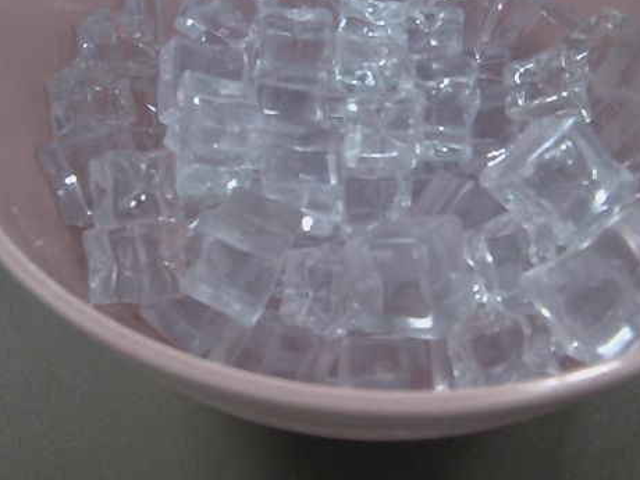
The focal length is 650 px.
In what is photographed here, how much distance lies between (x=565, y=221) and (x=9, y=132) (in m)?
0.14

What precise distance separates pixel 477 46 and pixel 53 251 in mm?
145

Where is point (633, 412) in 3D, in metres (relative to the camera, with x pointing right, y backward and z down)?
(0.092, -0.197, 0.051)

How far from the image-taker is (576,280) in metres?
0.14

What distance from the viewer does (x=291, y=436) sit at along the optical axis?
19.1 cm

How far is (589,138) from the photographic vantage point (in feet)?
0.53

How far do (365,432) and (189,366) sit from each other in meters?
0.04

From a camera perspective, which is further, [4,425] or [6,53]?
[4,425]

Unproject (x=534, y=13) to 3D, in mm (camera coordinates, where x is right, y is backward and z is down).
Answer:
(69, -208, -73)

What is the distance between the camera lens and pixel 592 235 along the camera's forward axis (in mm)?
144

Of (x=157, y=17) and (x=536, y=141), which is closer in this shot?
(x=536, y=141)

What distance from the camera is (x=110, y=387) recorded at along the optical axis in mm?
199

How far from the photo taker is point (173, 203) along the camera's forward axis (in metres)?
0.17

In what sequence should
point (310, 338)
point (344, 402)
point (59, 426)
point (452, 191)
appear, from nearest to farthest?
point (344, 402), point (310, 338), point (452, 191), point (59, 426)

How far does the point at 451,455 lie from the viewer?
189 mm

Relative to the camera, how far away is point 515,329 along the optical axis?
0.15m

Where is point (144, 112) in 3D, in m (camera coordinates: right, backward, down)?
(-0.052, -0.189, -0.038)

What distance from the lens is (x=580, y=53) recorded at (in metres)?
0.19

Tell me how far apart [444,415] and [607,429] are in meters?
0.12

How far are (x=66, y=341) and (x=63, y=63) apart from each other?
0.289ft

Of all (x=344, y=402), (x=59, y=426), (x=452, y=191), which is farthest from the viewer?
(x=59, y=426)

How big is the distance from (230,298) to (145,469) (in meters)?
0.07

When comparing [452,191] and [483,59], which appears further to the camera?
[483,59]
